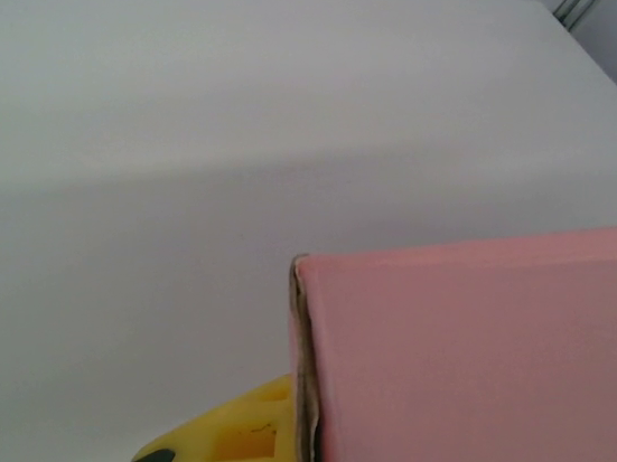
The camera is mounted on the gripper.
sensor-to-point at (591, 38) distance (millimeters) ... 683
the point at (310, 7) camera depth (millimeters) ... 462
foreground pick, the point at (603, 199) vs the point at (47, 161) ... point at (47, 161)
the point at (74, 2) depth (from camera) (millimeters) ... 346
the point at (123, 175) distance from viewpoint (millimeters) ... 278
